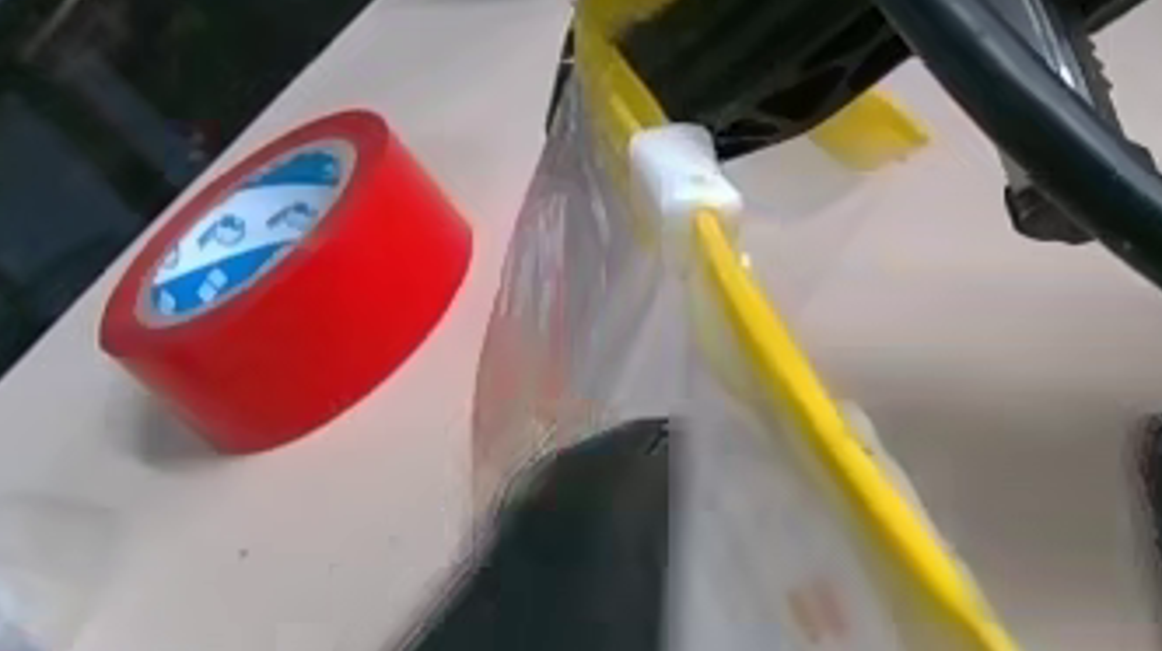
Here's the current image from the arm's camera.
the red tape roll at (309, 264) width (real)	10.0 centimetres
